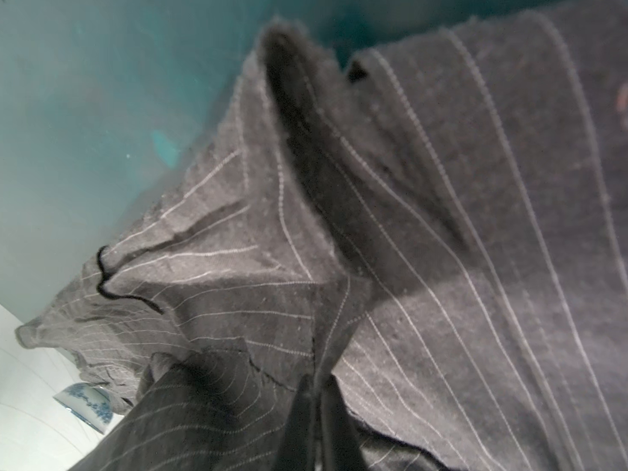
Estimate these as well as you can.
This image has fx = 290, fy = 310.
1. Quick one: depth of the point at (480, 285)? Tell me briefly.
The camera is 8.4 cm from the point at (480, 285).
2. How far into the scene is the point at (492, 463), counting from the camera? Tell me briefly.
I'd say 12.0 cm.
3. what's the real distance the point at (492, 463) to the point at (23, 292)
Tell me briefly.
Best guess: 54.7 cm.
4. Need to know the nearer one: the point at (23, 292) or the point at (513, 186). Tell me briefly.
Going with the point at (513, 186).
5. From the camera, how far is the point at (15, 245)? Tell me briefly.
Estimated at 27.5 cm.
